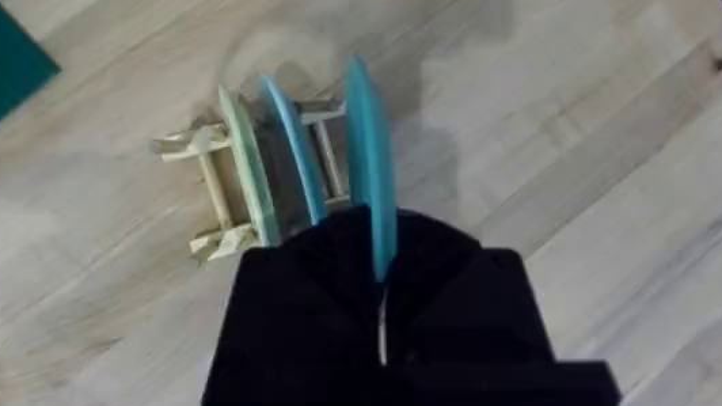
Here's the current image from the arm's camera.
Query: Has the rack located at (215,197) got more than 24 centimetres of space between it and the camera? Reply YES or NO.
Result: YES
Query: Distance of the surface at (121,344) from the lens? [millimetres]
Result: 342
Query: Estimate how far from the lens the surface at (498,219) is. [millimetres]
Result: 366
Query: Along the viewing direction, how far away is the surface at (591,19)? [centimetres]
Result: 35.9
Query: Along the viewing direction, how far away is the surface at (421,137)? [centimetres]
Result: 35.3
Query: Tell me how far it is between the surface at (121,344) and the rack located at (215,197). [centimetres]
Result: 11.7
